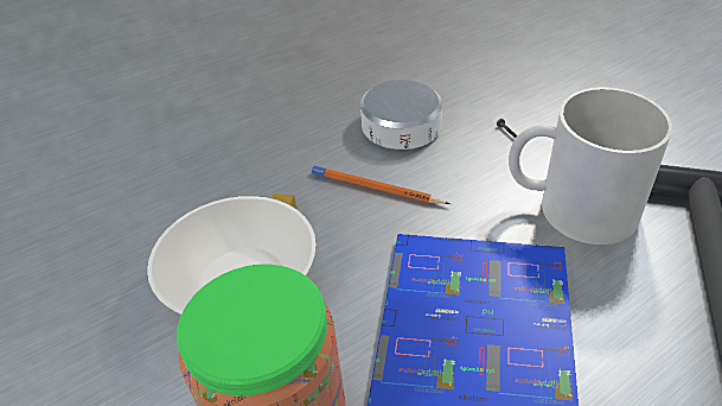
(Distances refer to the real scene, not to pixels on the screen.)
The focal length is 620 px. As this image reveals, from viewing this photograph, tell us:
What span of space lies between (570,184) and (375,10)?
0.465 metres

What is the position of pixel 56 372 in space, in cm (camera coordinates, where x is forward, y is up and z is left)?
(47.2, -12.1, 21.7)

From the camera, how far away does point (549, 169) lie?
0.530m

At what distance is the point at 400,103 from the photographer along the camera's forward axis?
0.631 meters

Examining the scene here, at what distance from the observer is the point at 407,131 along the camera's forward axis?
611 millimetres

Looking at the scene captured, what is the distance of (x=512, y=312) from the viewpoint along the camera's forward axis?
467 mm

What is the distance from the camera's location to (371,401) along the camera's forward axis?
42.4 centimetres

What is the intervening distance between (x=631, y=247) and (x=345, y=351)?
26.3cm

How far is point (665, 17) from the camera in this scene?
812 mm

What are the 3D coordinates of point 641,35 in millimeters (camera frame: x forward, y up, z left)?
(780, 222, -371)

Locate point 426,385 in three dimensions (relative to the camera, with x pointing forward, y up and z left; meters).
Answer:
(0.429, -0.127, -0.046)

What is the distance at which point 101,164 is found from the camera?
641mm

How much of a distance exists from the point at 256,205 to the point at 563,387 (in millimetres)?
288

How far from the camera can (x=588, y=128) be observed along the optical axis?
1.784 feet

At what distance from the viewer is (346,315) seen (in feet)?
1.604

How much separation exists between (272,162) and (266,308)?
29.4cm
